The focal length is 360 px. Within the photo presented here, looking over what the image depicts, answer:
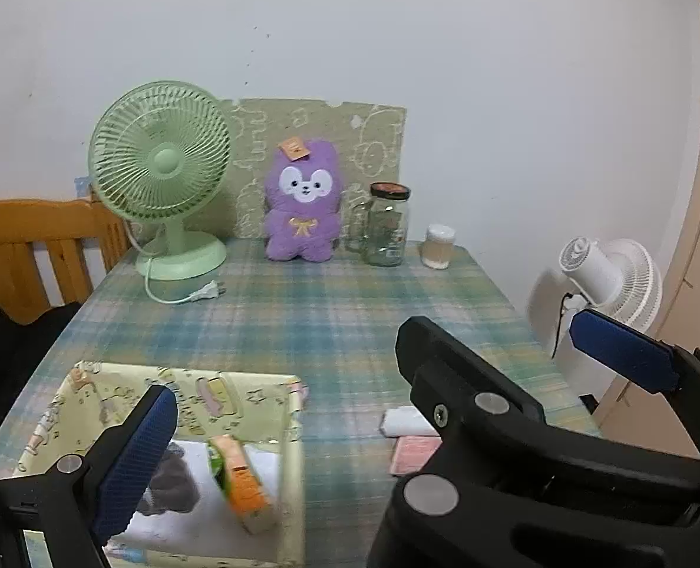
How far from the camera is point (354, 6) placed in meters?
0.524

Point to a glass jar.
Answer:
(386, 223)

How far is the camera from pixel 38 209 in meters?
0.571

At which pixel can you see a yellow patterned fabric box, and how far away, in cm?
(196, 386), 25.8 cm

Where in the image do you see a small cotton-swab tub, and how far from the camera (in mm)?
(438, 246), 660 mm

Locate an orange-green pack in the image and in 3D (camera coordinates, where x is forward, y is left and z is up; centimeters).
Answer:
[243, 480], at (21.6, 7.0, -13.6)

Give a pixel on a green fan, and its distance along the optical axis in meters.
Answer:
[161,174], 0.430 meters

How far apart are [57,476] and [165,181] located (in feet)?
1.538

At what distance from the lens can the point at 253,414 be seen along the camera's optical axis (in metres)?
0.274

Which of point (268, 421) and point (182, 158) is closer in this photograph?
point (268, 421)

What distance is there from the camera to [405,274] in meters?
0.642

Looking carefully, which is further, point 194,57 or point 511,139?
point 511,139

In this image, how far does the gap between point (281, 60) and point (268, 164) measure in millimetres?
207

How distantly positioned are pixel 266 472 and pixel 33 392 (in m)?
0.311

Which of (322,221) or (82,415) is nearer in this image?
(82,415)

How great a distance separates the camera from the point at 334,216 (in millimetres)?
649

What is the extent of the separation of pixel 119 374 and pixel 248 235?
510mm

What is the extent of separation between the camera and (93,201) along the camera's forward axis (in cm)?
59.2

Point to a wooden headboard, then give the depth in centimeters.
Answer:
(7, 245), 58.9 centimeters

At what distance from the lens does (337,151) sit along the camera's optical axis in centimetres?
66.6

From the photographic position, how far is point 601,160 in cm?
74.0

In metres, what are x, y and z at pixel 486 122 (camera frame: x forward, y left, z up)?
(0.670, -0.295, 0.335)

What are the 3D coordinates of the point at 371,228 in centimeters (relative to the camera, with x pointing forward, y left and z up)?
(64.2, -3.9, 9.8)
